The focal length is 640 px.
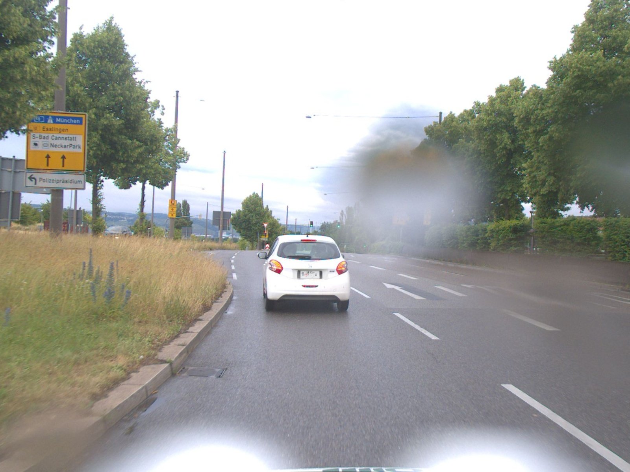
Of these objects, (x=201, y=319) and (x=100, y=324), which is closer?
(x=100, y=324)

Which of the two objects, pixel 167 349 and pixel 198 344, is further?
pixel 198 344

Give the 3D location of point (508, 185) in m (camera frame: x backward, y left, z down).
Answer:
(-38.36, -11.85, -2.92)

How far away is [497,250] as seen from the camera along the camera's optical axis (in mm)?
35114

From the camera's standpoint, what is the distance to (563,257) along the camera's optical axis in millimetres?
27665

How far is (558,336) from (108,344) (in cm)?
688

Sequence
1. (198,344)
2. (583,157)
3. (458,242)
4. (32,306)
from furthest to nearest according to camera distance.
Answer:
(458,242)
(583,157)
(32,306)
(198,344)

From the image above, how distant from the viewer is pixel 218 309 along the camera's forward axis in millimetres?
11883

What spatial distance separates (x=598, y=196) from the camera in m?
29.9

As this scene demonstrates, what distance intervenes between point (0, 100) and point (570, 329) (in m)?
12.2

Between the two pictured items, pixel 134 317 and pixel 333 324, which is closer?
pixel 134 317

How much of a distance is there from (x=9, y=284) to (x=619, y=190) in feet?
83.2

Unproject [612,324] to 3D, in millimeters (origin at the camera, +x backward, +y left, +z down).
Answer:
(-11870, -5639, 1607)

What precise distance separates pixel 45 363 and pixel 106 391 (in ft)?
3.96

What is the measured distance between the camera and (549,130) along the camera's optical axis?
2971 cm

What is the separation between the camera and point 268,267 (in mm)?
13220

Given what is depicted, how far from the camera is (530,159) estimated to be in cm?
3771

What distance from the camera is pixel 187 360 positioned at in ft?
25.0

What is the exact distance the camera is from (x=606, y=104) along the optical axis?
26.5 m

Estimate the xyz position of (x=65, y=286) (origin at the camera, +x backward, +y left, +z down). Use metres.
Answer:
(-10.17, 3.91, 0.76)

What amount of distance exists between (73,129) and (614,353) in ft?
57.0

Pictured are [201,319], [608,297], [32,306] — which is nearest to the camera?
[32,306]

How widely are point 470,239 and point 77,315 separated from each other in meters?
32.4
